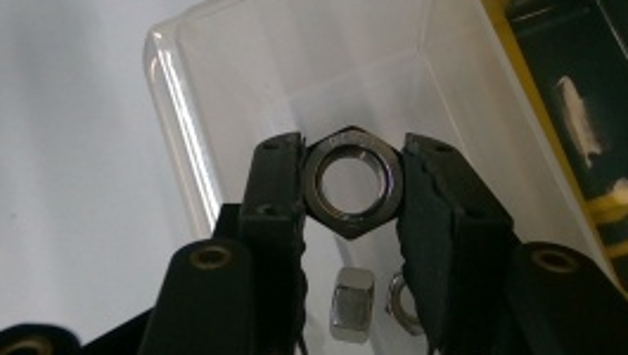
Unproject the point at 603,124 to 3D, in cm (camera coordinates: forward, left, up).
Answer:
(19.0, -10.6, 2.0)

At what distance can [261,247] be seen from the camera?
0.249ft

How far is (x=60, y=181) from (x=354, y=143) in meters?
0.18

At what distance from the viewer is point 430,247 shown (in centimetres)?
8.4

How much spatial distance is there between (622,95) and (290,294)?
0.17 metres

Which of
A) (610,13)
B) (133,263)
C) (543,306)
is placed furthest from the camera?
(133,263)

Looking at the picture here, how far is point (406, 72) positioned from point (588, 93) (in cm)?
7.0

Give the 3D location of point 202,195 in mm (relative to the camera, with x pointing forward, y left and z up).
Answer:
(116, 25, -4)

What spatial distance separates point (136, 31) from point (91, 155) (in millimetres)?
61

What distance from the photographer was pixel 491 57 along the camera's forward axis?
0.12 m

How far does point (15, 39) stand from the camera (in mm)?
243

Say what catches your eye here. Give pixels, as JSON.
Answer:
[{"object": "hex nut", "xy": [351, 181]}, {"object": "clear drawer", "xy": [297, 67]}]

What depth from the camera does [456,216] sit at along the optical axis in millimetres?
75

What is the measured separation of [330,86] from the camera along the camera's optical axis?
8.78 inches

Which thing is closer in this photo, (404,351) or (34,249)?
(404,351)

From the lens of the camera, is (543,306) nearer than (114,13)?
Yes

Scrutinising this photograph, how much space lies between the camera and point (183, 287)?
2.52 inches

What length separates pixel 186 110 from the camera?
0.399 feet
